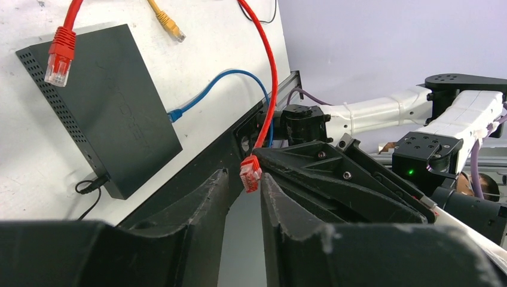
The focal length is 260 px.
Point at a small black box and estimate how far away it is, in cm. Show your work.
Position in the image: (108, 107)
Endpoints: (66, 128), (148, 73)
Apparent size = sqrt((148 - 66)^2 + (128 - 73)^2) = 99 px
True size ≈ 10.1 cm
Depth = focal length * true size / apparent size = 260 * 10.1 / 99 = 26.5 cm
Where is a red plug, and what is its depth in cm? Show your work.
Position in the image: (62, 47)
Endpoints: (52, 84), (69, 29)
Apparent size = sqrt((69 - 52)^2 + (84 - 29)^2) = 58 px
True size ≈ 4.4 cm
Depth = focal length * true size / apparent size = 260 * 4.4 / 58 = 19.7 cm
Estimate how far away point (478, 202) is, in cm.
22.1
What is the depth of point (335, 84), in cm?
76.2
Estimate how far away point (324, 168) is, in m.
0.205
